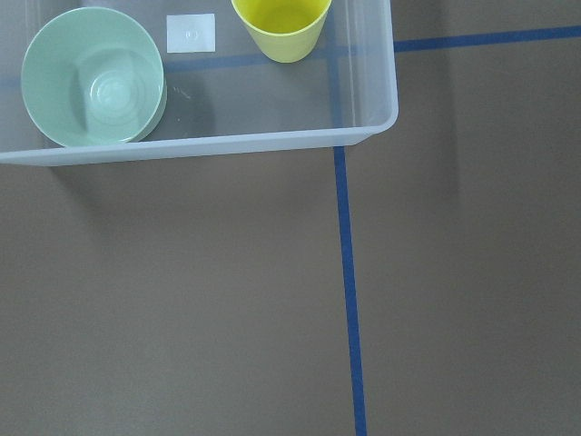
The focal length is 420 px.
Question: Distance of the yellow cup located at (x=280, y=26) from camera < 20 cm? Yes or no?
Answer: No.

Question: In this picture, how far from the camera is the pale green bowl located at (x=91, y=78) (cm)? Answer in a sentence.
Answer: The pale green bowl located at (x=91, y=78) is at a depth of 38.6 cm.

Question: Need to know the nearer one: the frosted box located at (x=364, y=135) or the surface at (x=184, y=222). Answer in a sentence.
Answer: Comparing the frosted box located at (x=364, y=135) with the surface at (x=184, y=222), the nearer to the camera is the frosted box located at (x=364, y=135).

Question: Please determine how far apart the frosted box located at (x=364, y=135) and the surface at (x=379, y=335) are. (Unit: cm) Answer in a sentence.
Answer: The segment joining the frosted box located at (x=364, y=135) and the surface at (x=379, y=335) has a length of 18.4 cm.

